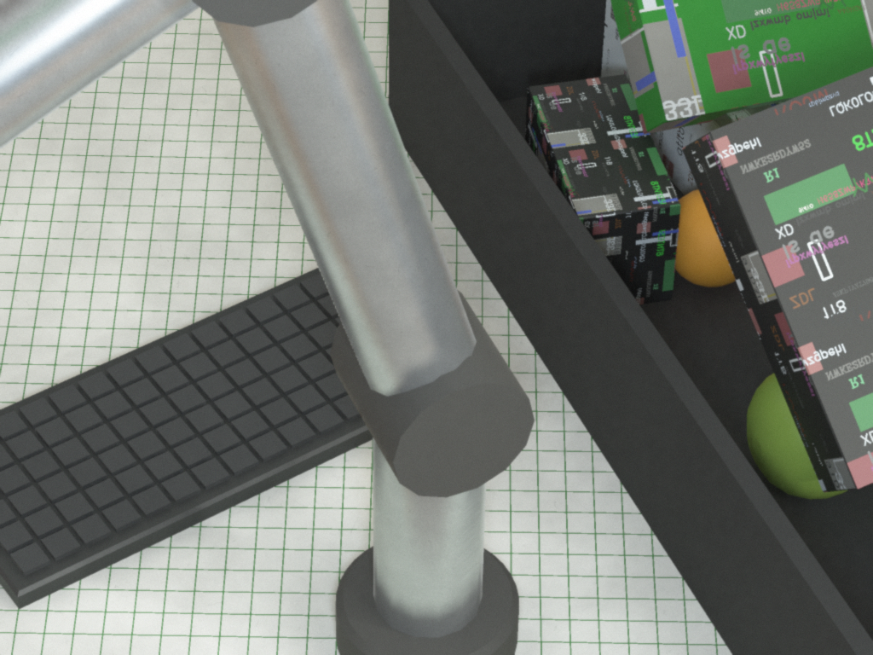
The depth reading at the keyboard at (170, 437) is 1.63 m.
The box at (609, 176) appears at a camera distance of 1.70 m.
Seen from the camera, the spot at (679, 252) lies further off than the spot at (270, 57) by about 0.52 m.
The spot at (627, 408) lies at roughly 1.59 m from the camera.
